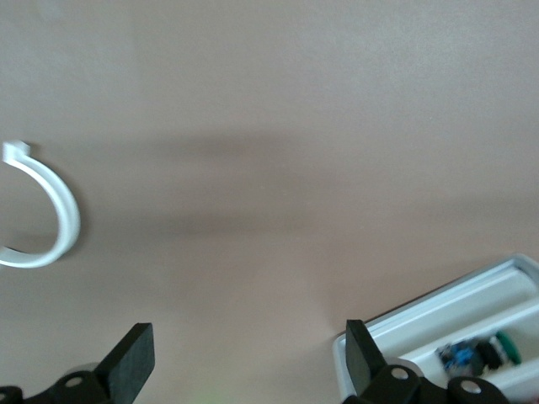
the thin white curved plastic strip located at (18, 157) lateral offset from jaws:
Left 31.1 cm.
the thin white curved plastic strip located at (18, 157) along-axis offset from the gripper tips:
25.4 cm.
